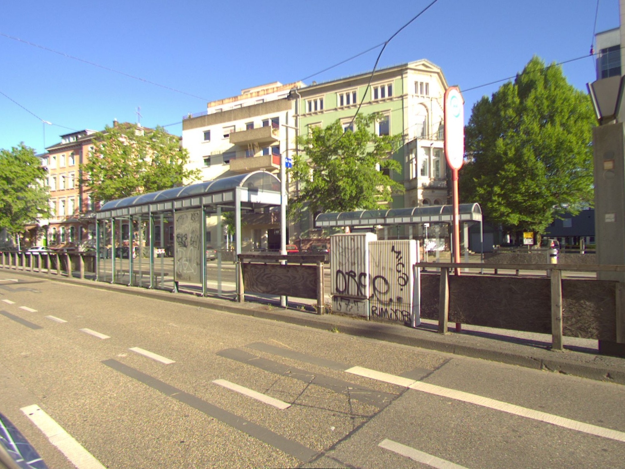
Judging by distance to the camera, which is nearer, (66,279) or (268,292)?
(268,292)

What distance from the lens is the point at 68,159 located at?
56182 mm

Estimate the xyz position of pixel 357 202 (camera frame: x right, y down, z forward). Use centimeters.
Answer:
(355, -244, 3066)

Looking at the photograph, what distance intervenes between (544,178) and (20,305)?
94.2 ft

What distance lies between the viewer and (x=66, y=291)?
12561 mm

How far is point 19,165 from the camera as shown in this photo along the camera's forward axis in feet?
169

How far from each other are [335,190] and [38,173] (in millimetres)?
47411

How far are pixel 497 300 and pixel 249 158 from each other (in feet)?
118

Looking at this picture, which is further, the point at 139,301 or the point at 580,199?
the point at 580,199

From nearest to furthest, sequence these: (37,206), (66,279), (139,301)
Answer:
(139,301)
(66,279)
(37,206)

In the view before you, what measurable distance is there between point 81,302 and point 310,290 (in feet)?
21.4

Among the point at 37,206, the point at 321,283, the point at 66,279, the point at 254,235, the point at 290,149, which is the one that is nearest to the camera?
the point at 321,283

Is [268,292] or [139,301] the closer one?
[268,292]

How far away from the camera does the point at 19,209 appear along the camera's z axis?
164 ft

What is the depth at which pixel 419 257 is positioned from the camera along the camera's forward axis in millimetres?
6232

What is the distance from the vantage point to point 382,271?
21.0ft

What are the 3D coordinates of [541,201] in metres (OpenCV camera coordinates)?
(15.60, -2.14, 26.51)

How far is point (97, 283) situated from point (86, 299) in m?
3.26

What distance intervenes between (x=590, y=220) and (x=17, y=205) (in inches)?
3359

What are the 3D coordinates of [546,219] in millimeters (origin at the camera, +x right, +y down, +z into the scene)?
(16961, -1074, 28262)

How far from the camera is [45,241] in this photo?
2344 inches

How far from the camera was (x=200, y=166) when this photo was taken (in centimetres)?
4382

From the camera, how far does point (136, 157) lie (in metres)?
43.3
